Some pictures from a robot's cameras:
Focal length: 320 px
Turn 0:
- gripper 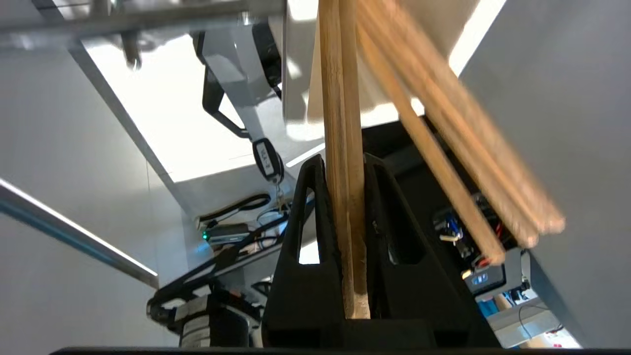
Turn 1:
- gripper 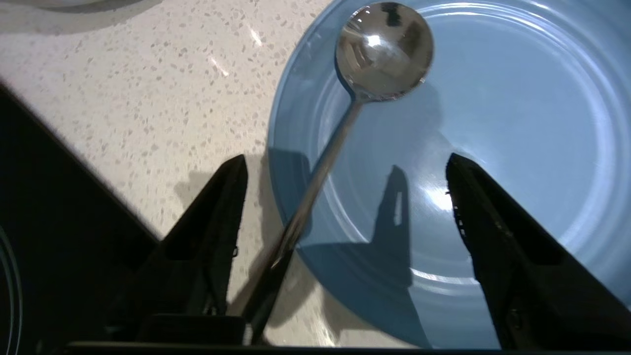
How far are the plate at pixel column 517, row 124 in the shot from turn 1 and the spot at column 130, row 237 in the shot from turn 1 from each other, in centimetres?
21.5 centimeters
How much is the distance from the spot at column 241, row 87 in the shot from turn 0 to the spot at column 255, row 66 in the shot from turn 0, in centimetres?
4.7 centimeters
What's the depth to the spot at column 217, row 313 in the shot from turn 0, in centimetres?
39.9 centimeters
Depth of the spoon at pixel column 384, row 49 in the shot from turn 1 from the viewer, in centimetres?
15.9 centimeters
